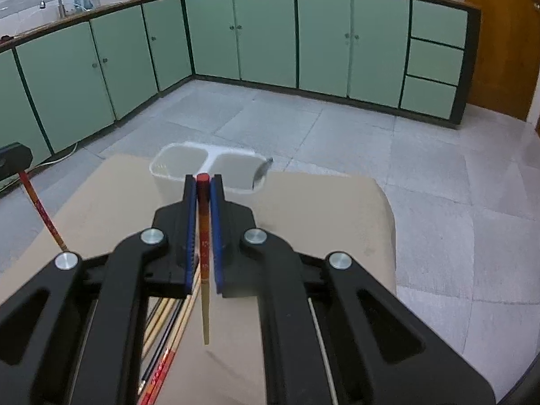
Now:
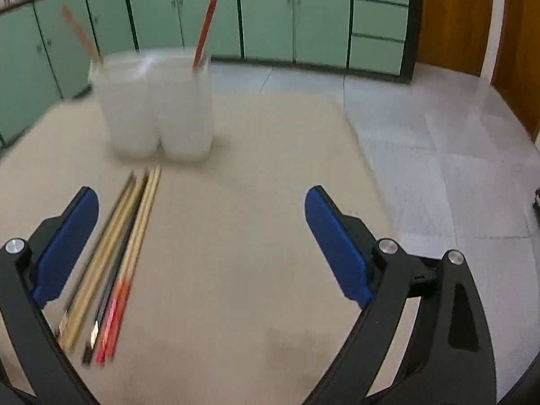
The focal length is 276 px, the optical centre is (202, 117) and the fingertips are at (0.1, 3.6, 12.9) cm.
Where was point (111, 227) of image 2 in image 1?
[163, 304]
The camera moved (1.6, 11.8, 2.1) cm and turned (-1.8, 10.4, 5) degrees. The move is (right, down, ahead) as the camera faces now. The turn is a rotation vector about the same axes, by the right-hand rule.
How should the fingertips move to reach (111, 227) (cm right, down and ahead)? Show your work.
Same point in image 1: (163, 304)
Lens distortion: too large to triangulate
Depth ~ 26.6 cm
Right of the camera ~ -9.7 cm
Down from the camera ~ 11.8 cm
From the fingertips = (right, down, depth) - fingertips = (-9.7, 11.8, 26.6) - (0.1, 3.6, 12.9) = (-9.8, 8.2, 13.7) cm
Is that point where the fingertips would close? no
